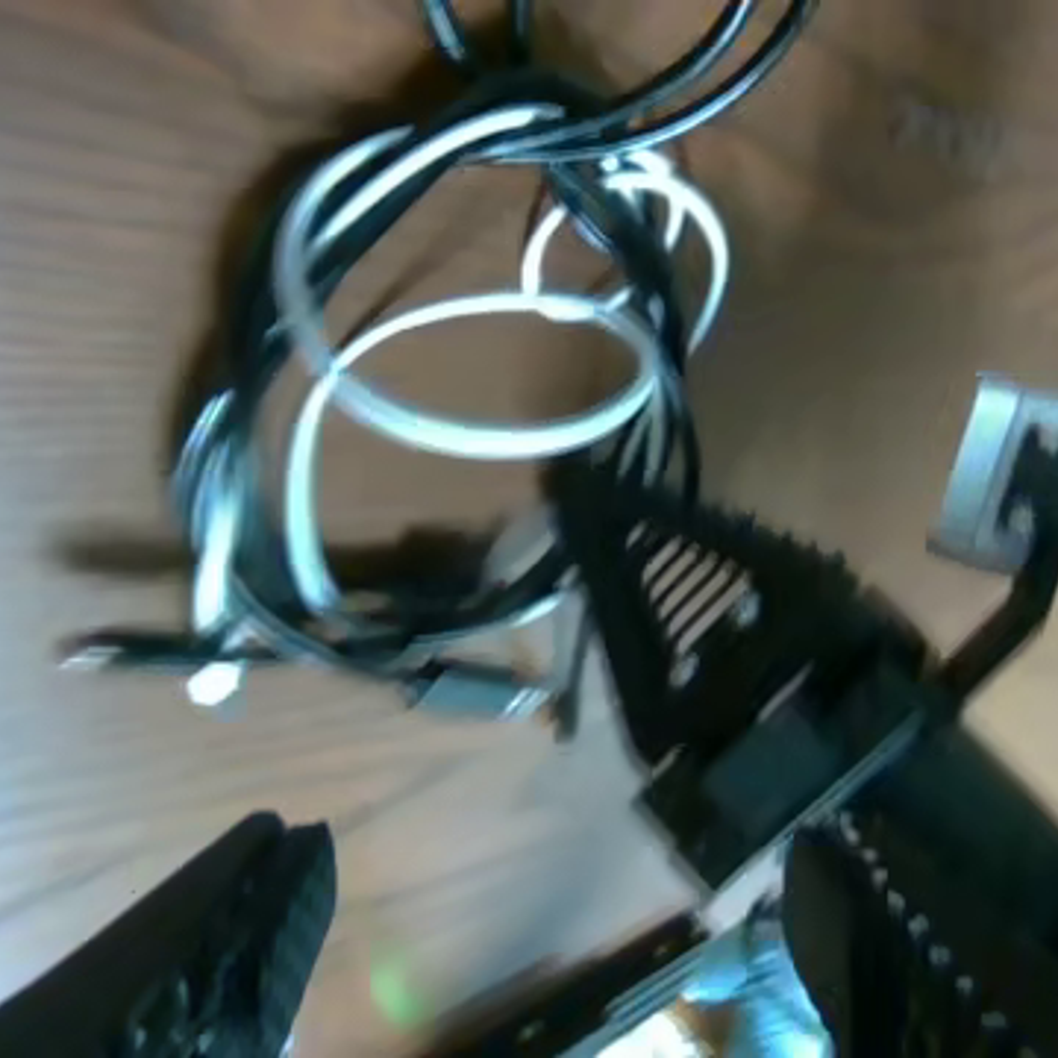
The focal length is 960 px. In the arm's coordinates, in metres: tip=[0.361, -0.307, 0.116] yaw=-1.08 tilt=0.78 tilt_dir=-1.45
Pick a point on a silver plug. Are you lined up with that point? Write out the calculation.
Silver plug: at (1000, 471)
Where the gripper would land if lowered vertically: (83, 385)
Gap right in the image ≈ 0.147 m
Gap up in the image ≈ -0.035 m
Image right, in the arm's axes = (cos(yaw), sin(yaw)) = (cos(-1.08), sin(-1.08)) = (0.471, -0.882)
Image up, in the arm's axes = (-sin(yaw), cos(yaw)) = (0.882, 0.471)
Move = gap right × image right + gap up × image up = 0.147 × (0.471, -0.882) + (-0.035) × (0.882, 0.471) = (0.038, -0.146) m
Goal = tip + move = (0.361, -0.307) + (0.038, -0.146) = (0.399, -0.453) m
Distance to move = √(0.038² + (-0.146)²) = 0.151 m
Lined up (within 0.02 m)? 0.151 ≥ 0.02, so no
